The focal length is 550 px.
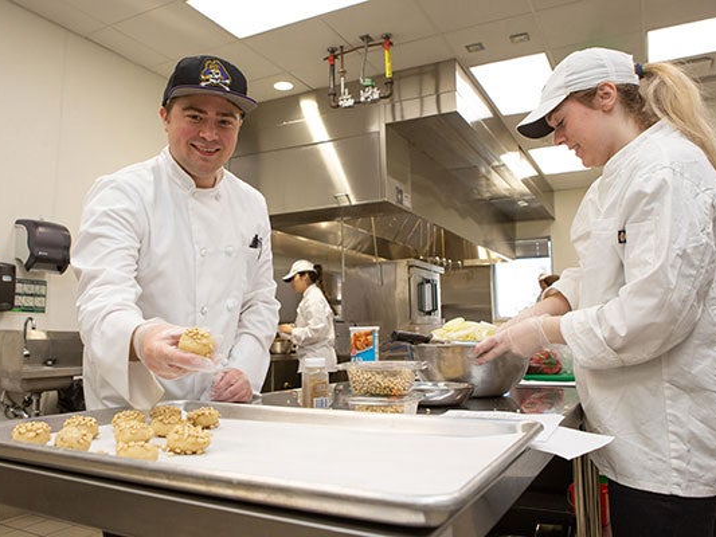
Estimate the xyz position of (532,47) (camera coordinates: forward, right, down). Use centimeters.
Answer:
(418, 131, -166)

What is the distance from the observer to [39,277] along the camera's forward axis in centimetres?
356

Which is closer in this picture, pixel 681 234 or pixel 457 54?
pixel 681 234

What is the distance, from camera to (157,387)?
3.85 ft

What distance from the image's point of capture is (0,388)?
130 inches

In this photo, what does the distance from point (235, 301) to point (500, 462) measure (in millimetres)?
1093

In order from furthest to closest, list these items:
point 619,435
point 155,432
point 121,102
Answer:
1. point 121,102
2. point 619,435
3. point 155,432

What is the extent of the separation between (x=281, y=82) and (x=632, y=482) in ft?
14.0

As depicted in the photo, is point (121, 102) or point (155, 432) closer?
point (155, 432)

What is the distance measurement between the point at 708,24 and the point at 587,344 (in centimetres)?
397

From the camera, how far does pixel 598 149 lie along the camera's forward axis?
4.44ft

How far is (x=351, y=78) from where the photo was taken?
4711 millimetres

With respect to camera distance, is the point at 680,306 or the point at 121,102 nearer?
the point at 680,306

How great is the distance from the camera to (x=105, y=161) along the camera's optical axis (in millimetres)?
4058

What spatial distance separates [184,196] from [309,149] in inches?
133

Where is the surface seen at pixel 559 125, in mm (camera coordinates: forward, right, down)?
(1450, 525, -373)

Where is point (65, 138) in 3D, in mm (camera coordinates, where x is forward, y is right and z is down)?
(3782, -2039, -902)

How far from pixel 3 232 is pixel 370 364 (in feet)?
10.2

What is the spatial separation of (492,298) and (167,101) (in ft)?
24.5

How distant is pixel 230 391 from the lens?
130 centimetres

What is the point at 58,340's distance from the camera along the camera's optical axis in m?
3.59

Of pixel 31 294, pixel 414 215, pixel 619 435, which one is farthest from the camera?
pixel 414 215

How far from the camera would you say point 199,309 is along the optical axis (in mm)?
1476
